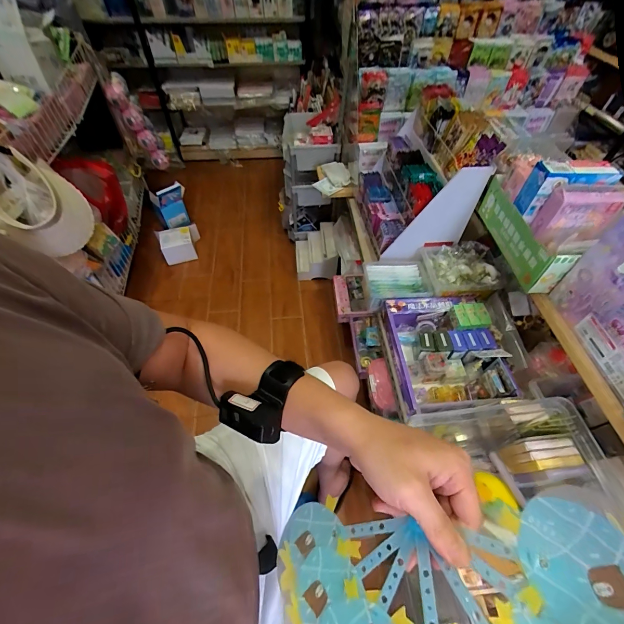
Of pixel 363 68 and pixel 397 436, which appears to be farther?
pixel 363 68

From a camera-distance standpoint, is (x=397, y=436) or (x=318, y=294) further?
(x=318, y=294)

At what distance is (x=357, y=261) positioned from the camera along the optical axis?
52.07 inches

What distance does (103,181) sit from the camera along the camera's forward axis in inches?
44.95

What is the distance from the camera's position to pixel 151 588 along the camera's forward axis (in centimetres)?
20.0

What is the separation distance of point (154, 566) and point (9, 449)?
0.121m

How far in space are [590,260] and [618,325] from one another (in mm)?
125

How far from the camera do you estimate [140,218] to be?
160.1 centimetres

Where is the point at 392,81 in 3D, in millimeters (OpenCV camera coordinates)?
(262, -749, 1044)

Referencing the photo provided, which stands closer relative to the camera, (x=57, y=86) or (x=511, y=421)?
(x=511, y=421)

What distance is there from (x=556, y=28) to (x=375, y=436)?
148.7 cm

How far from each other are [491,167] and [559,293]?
1.123 feet

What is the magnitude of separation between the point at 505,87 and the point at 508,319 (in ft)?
2.721

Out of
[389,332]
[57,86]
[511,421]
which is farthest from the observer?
[57,86]

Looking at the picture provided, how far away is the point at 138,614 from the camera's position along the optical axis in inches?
7.35

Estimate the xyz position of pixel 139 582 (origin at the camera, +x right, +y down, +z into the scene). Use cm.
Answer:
(-10.3, 16.2, 19.2)

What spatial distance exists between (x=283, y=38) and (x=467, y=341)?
6.338 ft

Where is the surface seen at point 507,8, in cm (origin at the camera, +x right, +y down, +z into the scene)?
(60.9, -94.6, 99.9)

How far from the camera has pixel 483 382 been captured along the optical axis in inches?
29.19

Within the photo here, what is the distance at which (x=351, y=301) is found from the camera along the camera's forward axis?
1290 millimetres

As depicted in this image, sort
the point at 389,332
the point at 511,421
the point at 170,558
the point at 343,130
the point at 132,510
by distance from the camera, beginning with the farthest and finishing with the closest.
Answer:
the point at 343,130, the point at 389,332, the point at 511,421, the point at 170,558, the point at 132,510

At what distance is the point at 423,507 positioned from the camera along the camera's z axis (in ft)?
0.805

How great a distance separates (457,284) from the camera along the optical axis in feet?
2.821
